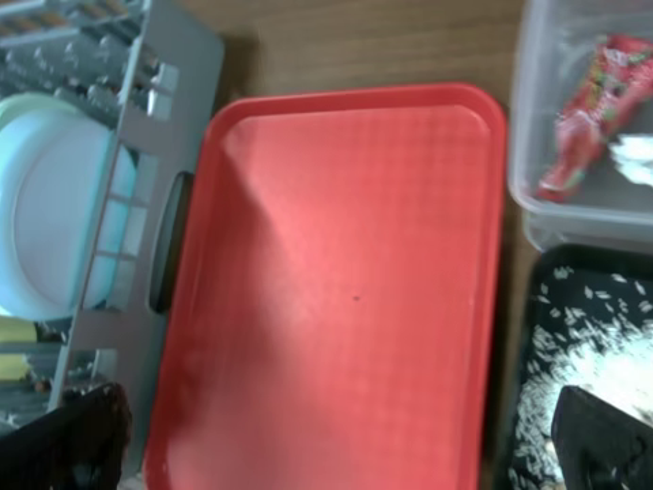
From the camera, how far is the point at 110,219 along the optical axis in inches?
15.78

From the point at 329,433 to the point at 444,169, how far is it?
0.240m

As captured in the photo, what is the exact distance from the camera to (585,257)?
296mm

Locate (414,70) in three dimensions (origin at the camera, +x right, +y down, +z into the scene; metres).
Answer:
(0.081, -0.160, 0.399)

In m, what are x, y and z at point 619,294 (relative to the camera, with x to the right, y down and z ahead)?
(0.204, 0.035, 0.298)

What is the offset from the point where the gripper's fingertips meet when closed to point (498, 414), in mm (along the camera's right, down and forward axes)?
(123, 89, 222)

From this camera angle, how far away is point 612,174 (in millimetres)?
313

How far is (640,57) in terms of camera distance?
0.307 metres

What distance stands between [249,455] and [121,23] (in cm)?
46.6

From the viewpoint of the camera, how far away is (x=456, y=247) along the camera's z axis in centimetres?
35.2

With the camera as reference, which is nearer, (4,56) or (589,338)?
(589,338)

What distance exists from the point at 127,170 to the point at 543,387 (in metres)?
0.392

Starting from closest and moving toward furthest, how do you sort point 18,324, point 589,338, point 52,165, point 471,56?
point 589,338 → point 52,165 → point 471,56 → point 18,324

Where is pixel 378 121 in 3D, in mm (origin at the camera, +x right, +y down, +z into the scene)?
(48, -112, 401)

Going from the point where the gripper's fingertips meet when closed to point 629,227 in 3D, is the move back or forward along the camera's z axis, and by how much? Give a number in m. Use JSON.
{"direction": "forward", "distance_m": 0.126}

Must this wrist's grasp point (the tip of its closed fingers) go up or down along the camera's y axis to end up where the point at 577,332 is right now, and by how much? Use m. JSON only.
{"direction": "down", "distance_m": 0.027}

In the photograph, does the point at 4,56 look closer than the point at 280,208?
No

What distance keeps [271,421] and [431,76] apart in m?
0.337

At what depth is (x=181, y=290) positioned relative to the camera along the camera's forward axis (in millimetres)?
446

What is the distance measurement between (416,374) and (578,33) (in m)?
0.294

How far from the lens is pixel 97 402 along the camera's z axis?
84mm

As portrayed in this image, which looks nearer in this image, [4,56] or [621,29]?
[621,29]

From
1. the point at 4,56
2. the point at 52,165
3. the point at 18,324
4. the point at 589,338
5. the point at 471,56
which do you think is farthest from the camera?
the point at 4,56

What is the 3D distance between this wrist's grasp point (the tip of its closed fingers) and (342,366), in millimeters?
286

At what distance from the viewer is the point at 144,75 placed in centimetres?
41.5

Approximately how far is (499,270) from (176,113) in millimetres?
341

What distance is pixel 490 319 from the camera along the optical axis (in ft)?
1.044
